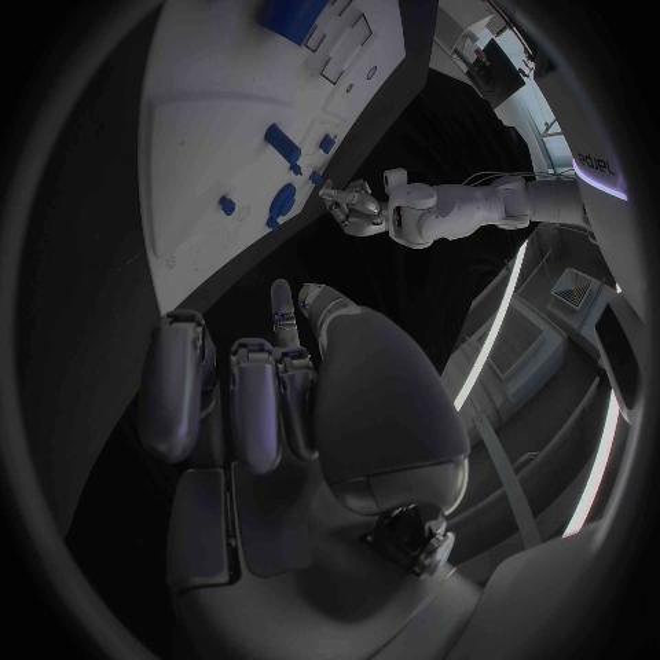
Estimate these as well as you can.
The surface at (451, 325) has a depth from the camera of 1.053 meters.
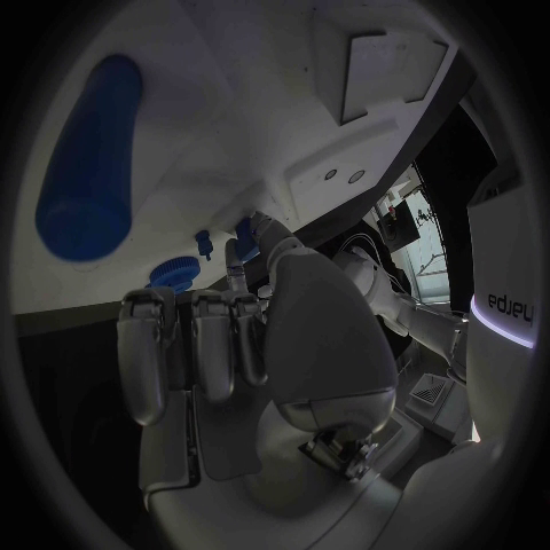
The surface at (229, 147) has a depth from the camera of 0.069 meters.
